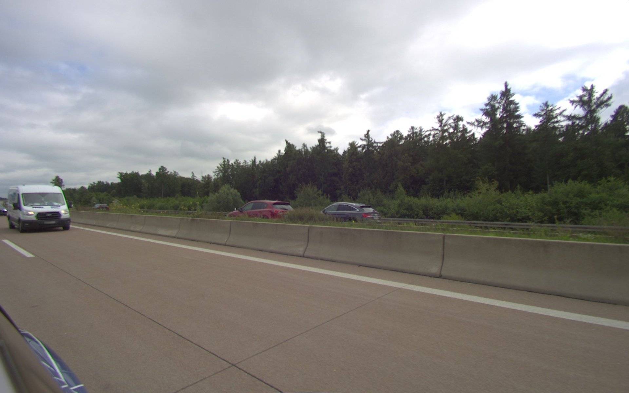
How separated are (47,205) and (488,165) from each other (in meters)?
79.1

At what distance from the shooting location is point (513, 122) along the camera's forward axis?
77.1 meters

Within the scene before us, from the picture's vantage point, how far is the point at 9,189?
1985cm

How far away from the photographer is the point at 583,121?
6415cm

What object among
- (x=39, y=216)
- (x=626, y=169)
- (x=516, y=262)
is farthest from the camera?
(x=626, y=169)

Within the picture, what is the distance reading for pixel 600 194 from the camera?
124 ft

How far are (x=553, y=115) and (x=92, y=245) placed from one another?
3274 inches

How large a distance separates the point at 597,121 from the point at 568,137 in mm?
6109

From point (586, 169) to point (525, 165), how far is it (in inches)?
522

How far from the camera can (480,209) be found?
42316 millimetres

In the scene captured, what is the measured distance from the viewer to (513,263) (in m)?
5.48

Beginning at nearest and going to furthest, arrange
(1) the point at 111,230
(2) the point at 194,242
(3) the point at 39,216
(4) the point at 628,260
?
(4) the point at 628,260, (2) the point at 194,242, (1) the point at 111,230, (3) the point at 39,216

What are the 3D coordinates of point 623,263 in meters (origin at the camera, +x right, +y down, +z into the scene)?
(4.41, 0.93, 4.60)

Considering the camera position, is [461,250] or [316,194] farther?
[316,194]

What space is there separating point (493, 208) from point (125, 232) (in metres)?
41.7

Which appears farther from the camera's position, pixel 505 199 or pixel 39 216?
pixel 505 199

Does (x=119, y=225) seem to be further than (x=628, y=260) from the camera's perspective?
Yes

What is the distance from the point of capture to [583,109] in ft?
216

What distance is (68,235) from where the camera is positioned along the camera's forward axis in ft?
48.8

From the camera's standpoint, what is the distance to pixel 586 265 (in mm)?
4846

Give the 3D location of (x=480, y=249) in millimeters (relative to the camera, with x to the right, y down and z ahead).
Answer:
(3052, 943, 5852)

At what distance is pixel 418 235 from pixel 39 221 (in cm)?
2161

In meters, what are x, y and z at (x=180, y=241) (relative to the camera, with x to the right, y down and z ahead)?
(-4.76, 1.66, 11.98)
